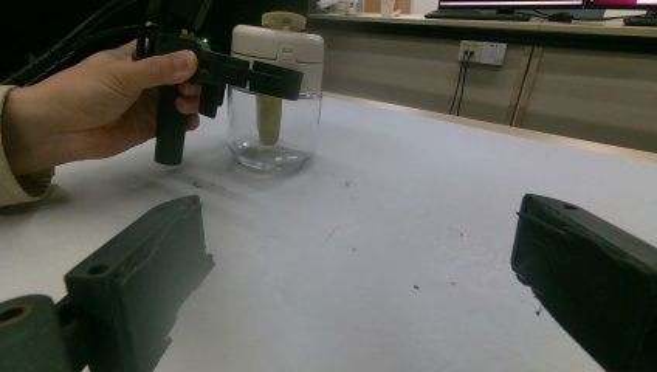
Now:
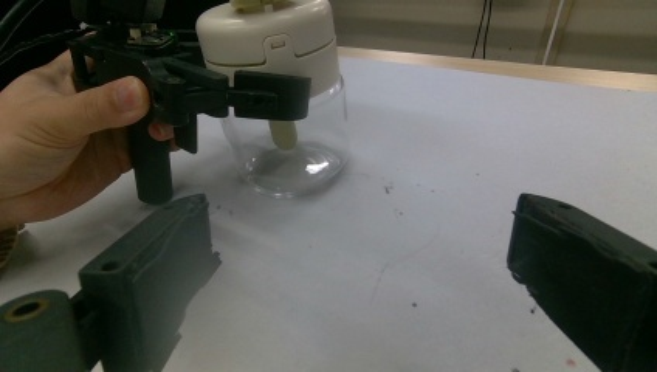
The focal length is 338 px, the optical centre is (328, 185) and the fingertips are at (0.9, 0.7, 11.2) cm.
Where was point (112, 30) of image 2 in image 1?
[169, 27]
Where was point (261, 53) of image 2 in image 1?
[274, 52]
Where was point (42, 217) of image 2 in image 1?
[92, 156]
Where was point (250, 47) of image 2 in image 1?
[268, 46]
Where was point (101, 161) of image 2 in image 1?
[139, 122]
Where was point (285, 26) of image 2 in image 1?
[294, 40]
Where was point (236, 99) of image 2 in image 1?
[253, 76]
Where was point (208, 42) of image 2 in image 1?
[238, 40]
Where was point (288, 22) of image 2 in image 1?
[297, 39]
